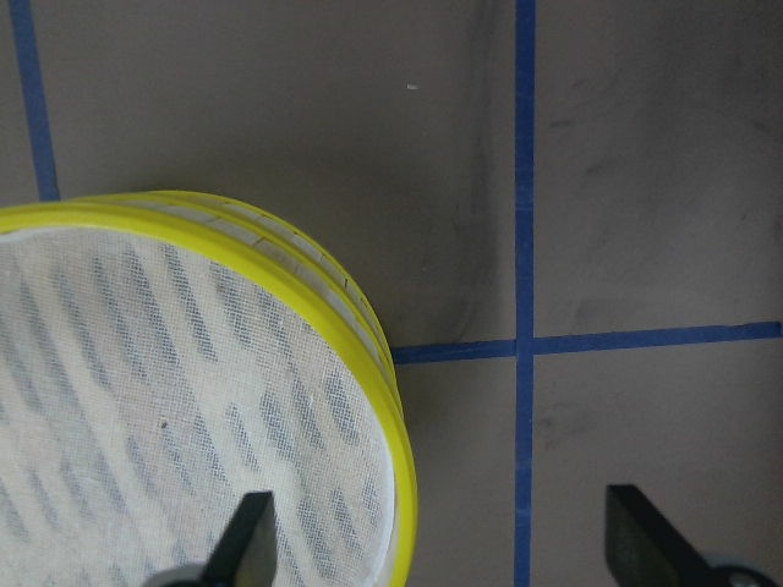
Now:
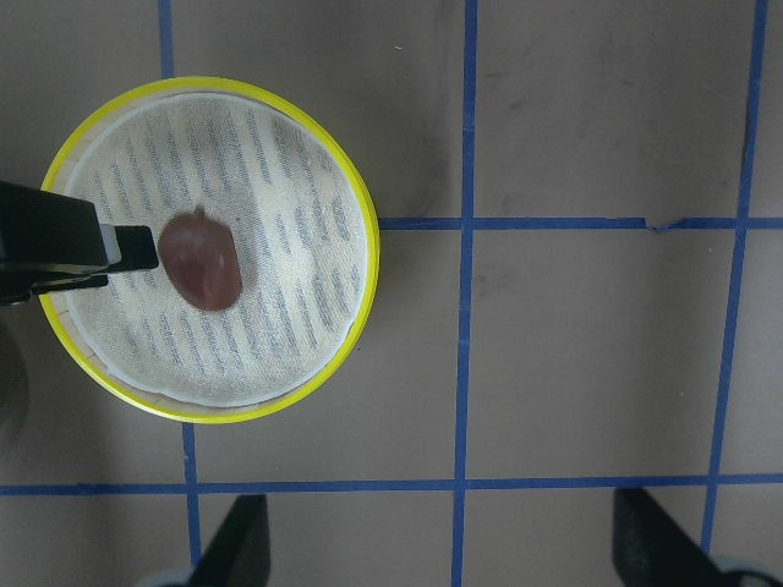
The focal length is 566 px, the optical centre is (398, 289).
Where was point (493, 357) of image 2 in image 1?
[565, 527]
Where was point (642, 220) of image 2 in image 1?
[777, 326]
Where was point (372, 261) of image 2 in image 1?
[406, 507]
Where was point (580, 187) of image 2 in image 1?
[690, 284]
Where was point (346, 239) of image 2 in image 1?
[353, 443]
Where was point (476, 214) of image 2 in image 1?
[537, 333]
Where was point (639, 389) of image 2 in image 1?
[764, 550]
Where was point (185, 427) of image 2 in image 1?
out of view
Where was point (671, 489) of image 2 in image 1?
out of view
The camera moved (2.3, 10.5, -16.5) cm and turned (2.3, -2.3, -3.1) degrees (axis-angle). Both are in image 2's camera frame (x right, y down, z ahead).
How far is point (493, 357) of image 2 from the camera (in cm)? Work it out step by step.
Match in image 1: (565, 527)
Lens distortion: small
Corrected for the turn = (565, 527) rotated by (-2.3, 2.3, 3.1) degrees = (579, 567)
Disparity in y = 567 - 357 = 210 px
Pixels from centre = 567 - 289 = 278 px
Depth = (focal length × move down - pixels from centre × move ahead) / disparity = (566 × 10.5 - 278 × (-16.5)) / 210 = (5943 - (-4587)) / 210 = 10530 / 210 = 50.1 cm
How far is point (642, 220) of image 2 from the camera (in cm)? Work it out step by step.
Match in image 1: (777, 326)
Lens distortion: small
Corrected for the turn = (777, 326) rotated by (-2.3, 2.3, 3.1) degrees = (809, 372)
Disparity in x = 809 - 642 = 167 px
Pixels from centre = 809 - 398 = 411 px
Depth = (focal length × move right - pixels from centre × move ahead) / disparity = (566 × 2.3 - 411 × (-16.5)) / 167 = (1301.8 - (-6781.5)) / 167 = 8083.3 / 167 = 48.4 cm
